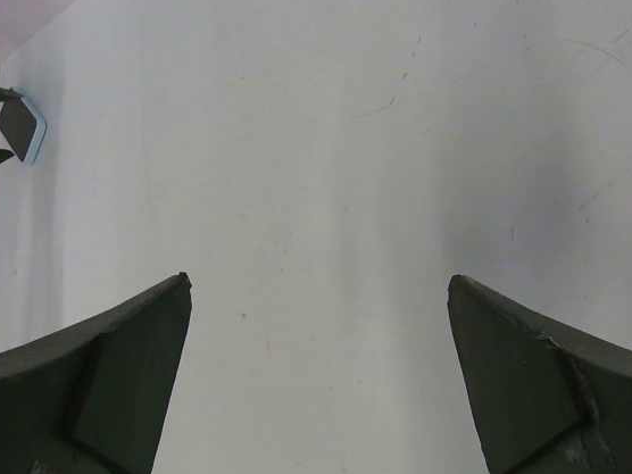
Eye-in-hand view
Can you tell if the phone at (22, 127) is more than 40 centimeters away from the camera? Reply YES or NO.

YES

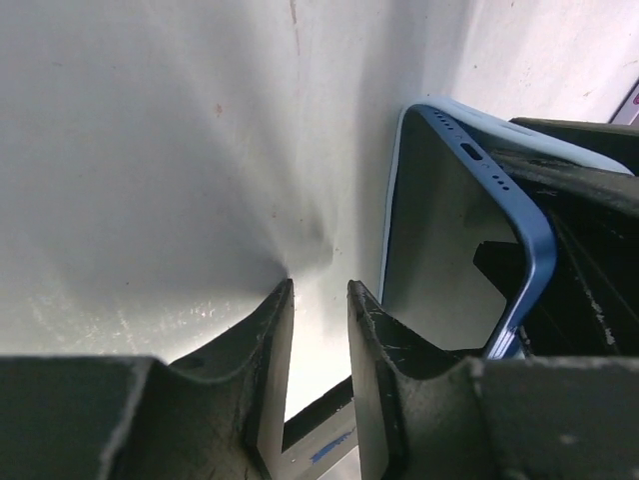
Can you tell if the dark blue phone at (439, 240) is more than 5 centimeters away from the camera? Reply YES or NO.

YES

